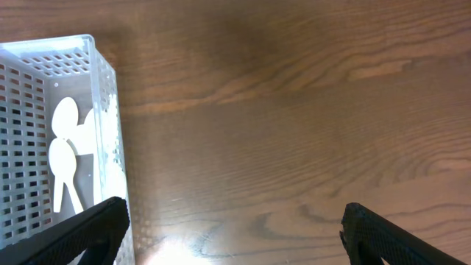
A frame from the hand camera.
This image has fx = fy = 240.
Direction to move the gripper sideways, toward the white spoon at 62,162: left.
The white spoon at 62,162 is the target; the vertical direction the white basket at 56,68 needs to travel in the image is down.
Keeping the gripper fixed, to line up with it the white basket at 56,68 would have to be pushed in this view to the right.
